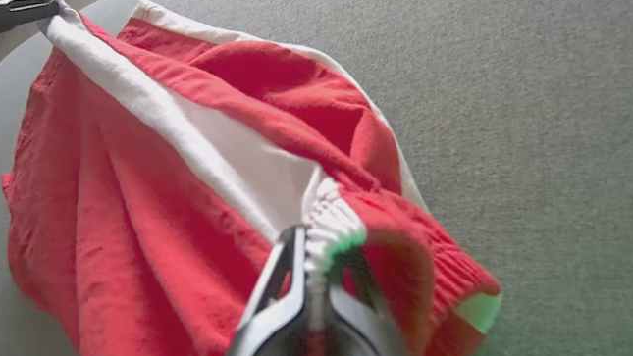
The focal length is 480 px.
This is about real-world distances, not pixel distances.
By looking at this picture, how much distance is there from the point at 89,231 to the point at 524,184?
0.555 feet

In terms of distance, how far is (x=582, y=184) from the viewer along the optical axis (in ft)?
0.509

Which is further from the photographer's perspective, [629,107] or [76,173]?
[76,173]

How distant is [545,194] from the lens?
0.160 meters

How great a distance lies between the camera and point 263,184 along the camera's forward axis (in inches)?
5.88

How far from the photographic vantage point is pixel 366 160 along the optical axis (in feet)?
0.533

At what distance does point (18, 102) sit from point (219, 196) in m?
0.387

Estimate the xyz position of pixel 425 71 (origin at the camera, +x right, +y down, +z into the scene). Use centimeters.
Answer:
(4.7, -4.6, 20.6)

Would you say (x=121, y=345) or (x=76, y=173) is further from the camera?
(x=76, y=173)

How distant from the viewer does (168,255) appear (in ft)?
0.521

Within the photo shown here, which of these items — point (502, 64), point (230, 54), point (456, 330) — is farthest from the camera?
point (230, 54)

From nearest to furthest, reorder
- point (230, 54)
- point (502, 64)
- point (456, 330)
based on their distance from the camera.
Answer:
point (456, 330), point (502, 64), point (230, 54)

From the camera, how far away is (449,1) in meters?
0.218

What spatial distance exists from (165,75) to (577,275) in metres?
0.170

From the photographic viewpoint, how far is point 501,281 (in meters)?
0.155

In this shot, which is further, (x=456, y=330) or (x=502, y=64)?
(x=502, y=64)

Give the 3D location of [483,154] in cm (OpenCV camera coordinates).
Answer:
(6.0, -0.9, 17.6)

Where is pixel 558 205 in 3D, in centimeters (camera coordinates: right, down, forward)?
(7.7, 0.9, 15.6)

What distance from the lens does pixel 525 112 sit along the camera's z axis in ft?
0.576

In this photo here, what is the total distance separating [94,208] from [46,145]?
75 millimetres

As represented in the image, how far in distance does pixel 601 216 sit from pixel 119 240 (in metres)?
0.170

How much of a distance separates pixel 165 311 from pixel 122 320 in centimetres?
1.6

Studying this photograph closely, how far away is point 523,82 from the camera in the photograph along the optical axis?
0.595 ft
